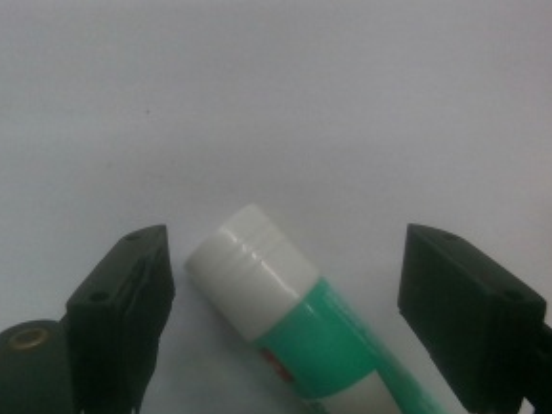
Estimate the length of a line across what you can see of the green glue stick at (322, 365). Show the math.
Actual size ≈ 2.2 cm
Edges: (296, 390), (365, 327)
Apparent size = √((365 - 296)² + (390 - 327)²) = 93 px
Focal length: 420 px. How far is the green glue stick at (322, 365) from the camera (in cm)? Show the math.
Distance from the camera = focal length · actual size / apparent size = 420 · 2.2 / 93 = 9.9 cm
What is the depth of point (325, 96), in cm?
13.9
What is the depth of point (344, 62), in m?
0.14
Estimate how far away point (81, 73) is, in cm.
13.0
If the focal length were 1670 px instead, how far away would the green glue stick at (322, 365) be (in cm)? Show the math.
Distance from the camera = focal length · actual size / apparent size = 1670 · 2.2 / 93 = 39.5 cm
